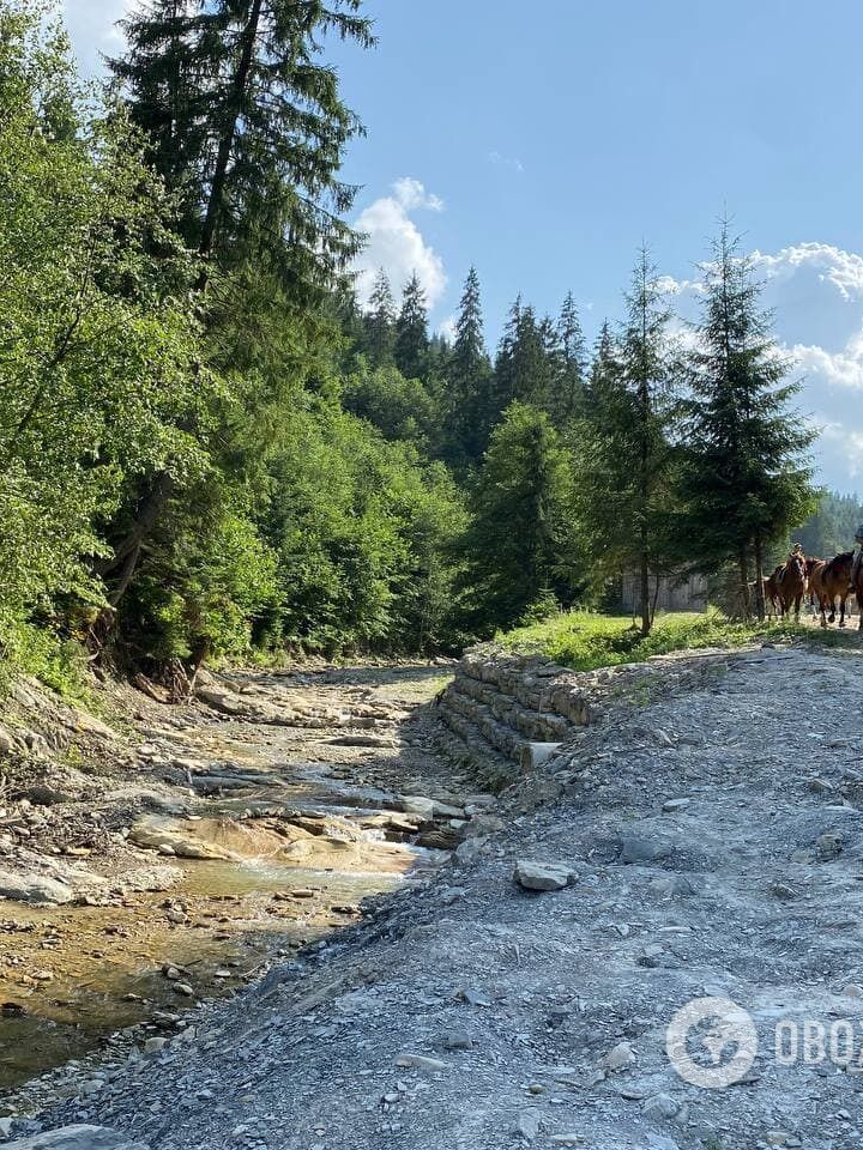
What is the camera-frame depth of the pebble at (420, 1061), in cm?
454.3
